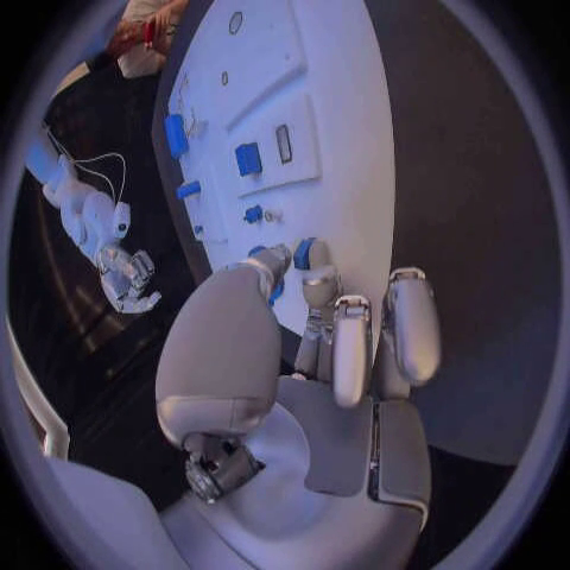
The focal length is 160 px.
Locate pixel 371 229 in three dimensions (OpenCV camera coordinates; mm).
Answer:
(60, -32, 103)

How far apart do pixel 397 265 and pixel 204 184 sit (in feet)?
0.877

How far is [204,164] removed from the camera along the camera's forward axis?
200 mm

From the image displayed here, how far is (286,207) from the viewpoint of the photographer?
0.476 ft

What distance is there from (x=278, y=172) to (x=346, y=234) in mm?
71

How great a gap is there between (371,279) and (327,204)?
0.197 ft

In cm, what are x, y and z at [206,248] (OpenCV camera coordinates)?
(-19.7, -7.1, 35.3)

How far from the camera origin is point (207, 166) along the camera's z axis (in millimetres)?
197

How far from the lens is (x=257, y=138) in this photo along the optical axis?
0.397ft

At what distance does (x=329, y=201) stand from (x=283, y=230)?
61 mm

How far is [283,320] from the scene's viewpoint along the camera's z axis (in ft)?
0.809

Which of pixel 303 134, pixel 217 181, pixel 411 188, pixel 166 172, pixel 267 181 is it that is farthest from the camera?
pixel 166 172

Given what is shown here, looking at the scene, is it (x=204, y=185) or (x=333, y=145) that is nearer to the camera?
(x=333, y=145)

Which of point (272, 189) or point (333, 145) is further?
point (272, 189)

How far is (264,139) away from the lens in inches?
4.61

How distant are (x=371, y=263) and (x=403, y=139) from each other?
75mm

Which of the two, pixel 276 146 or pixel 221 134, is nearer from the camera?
pixel 276 146

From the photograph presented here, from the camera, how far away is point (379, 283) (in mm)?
116

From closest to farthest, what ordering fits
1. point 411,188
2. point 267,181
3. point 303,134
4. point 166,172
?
point 411,188
point 303,134
point 267,181
point 166,172

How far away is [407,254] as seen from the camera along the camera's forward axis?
3.65 inches

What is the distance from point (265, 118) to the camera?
107 mm

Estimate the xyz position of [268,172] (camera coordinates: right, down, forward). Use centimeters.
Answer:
(-1.7, -8.2, 13.1)

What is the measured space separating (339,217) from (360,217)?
17 mm
